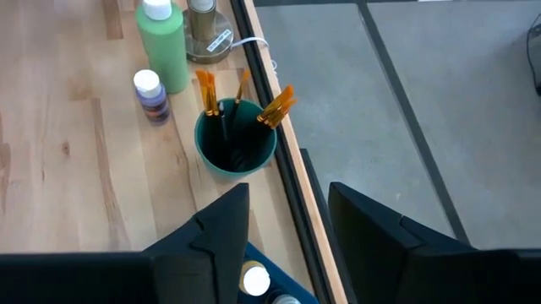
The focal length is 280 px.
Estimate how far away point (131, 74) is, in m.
0.413
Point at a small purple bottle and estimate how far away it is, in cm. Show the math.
Location: (149, 87)
Opposite edges: (140, 102), (165, 90)
Apparent size = √((165 − 140)² + (102 − 90)²) = 28 px
Actual size ≈ 3.2 cm
Depth = focal length × actual size ÷ apparent size = 280 × 3.2 ÷ 28 = 32.0 cm
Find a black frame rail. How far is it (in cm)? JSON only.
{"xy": [314, 265], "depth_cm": 37.3}
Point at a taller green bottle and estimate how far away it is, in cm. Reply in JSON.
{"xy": [158, 13], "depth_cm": 28.3}
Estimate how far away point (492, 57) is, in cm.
190.7
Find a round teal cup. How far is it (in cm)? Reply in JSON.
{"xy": [250, 110], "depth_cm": 31.1}
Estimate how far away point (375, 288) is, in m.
0.073
